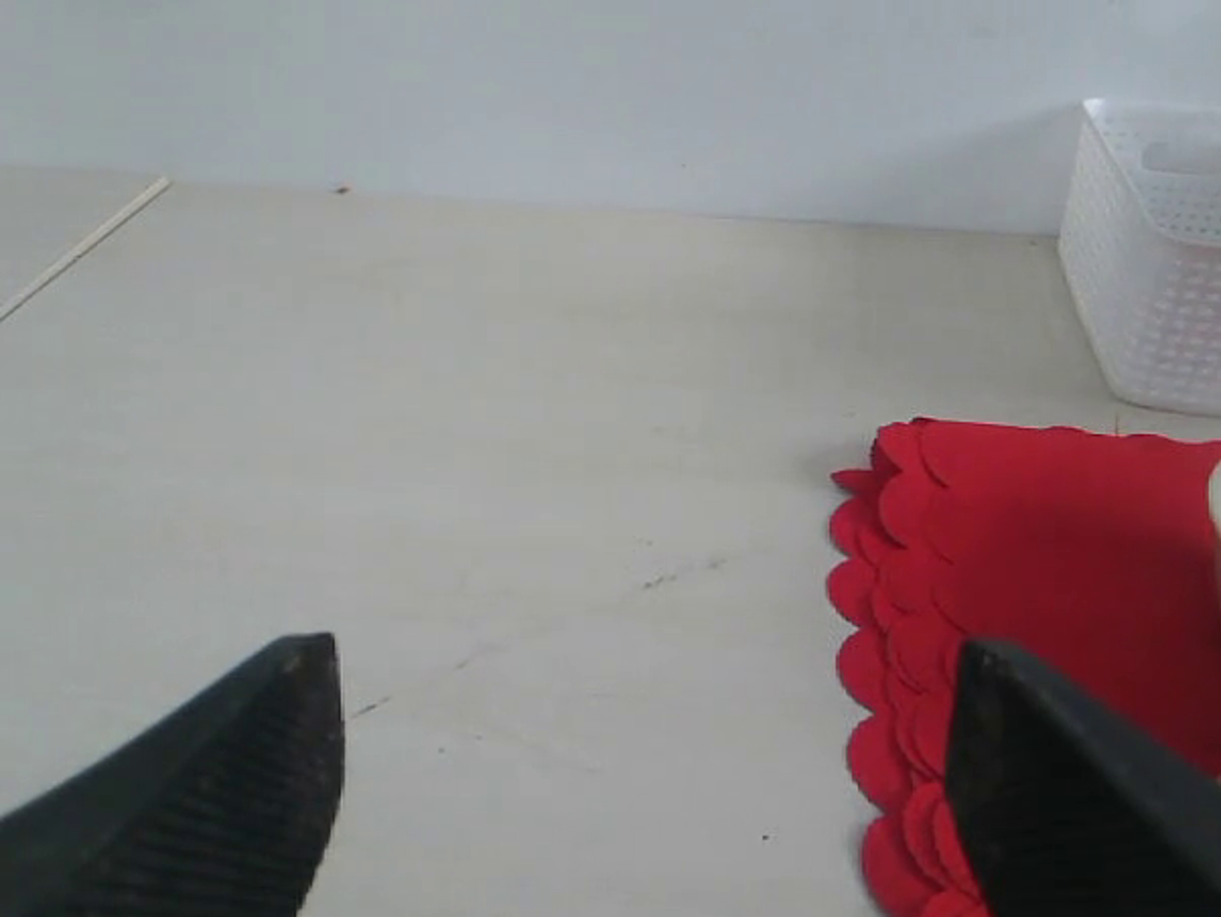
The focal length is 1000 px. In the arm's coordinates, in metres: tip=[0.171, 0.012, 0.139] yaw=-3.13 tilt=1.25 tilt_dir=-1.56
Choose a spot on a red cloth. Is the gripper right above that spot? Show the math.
Red cloth: at (1061, 542)
Going straight down, the gripper lands: below the image
Error right in the image ≈ 0.147 m
Error up in the image ≈ 0.178 m
Image right, in the arm's axes = (cos(yaw), sin(yaw)) = (cos(-3.13), sin(-3.13)) = (-1.000, -0.012)
Image up, in the arm's axes = (-sin(yaw), cos(yaw)) = (0.012, -1.000)
Move = error right × image right + error up × image up = 0.147 × (-1.000, -0.012) + 0.178 × (0.012, -1.000) = (-0.145, -0.180) m
Goal = tip + move = (0.171, 0.012) + (-0.145, -0.180) = (0.026, -0.168) m
Distance to move = √((-0.145)² + (-0.180)²) = 0.231 m
Lined up (within 0.02 m)? 0.231 ≥ 0.02, so no
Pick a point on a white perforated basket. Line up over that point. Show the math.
White perforated basket: at (1179, 242)
Going straight down, the gripper lands: below the image
Error right in the image ≈ 0.212 m
Error up in the image ≈ 0.291 m
Image right, in the arm's axes = (cos(yaw), sin(yaw)) = (cos(-3.13), sin(-3.13)) = (-1.000, -0.012)
Image up, in the arm's axes = (-sin(yaw), cos(yaw)) = (0.012, -1.000)
Move = error right × image right + error up × image up = 0.212 × (-1.000, -0.012) + 0.291 × (0.012, -1.000) = (-0.209, -0.294) m
Goal = tip + move = (0.171, 0.012) + (-0.209, -0.294) = (-0.038, -0.282) m
Distance to move = √((-0.209)² + (-0.294)²) = 0.361 m
Lined up already (within 0.02 m)? 0.361 ≥ 0.02, so no
